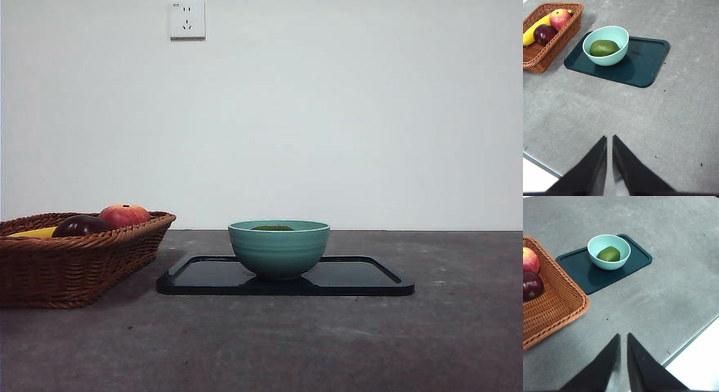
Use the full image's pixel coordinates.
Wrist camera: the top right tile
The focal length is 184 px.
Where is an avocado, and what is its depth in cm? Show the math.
Location: (603, 47)
Endpoints: (590, 48), (619, 48)
Apparent size = 619 − 590 = 29 px
True size ≈ 7.6 cm
Depth = focal length × true size / apparent size = 184 × 7.6 / 29 = 48.2 cm
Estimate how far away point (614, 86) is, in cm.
45.1
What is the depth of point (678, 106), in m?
0.381
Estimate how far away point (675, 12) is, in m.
0.565
